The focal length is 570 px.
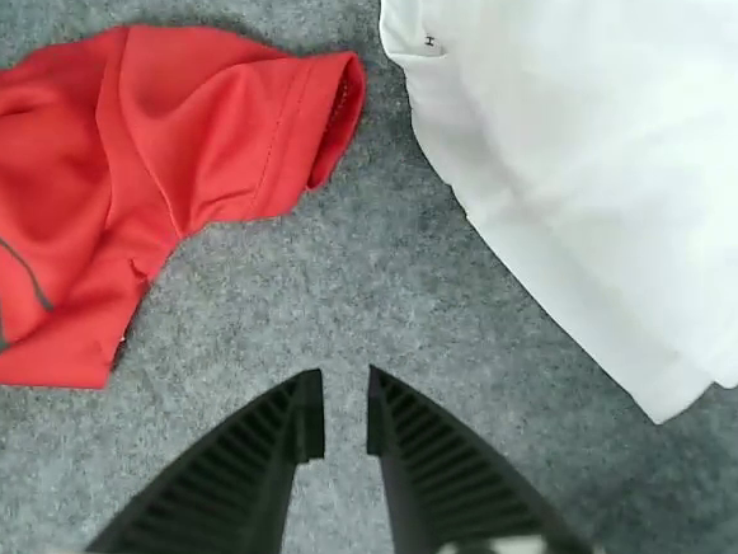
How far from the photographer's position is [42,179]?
0.190m

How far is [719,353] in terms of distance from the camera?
0.214 metres

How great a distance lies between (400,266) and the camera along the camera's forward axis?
0.744 ft

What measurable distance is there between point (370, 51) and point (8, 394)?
0.215 m

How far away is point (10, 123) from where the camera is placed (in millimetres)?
190

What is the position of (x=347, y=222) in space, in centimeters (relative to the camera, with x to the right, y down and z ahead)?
(-0.9, -2.1, 22.8)

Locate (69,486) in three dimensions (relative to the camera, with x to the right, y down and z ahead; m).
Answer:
(-0.133, 0.093, 0.251)

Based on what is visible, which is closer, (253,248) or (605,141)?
(605,141)

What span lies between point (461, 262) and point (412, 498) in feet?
0.467

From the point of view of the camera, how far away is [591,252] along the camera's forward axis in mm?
217

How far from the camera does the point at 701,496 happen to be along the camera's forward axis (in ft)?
0.710

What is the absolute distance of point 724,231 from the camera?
0.691 ft

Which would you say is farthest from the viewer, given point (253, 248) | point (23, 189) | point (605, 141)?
point (253, 248)

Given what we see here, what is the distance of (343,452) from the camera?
0.767 feet

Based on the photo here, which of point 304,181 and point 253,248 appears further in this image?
point 253,248

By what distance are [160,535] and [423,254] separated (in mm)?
160

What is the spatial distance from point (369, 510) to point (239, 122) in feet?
0.523

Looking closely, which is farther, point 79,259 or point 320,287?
point 320,287

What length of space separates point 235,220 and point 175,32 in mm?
70

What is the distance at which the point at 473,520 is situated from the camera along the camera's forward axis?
84mm

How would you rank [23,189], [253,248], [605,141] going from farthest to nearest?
[253,248]
[605,141]
[23,189]

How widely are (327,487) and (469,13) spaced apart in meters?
0.193

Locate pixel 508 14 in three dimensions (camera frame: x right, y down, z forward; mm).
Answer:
(51, -96, 215)
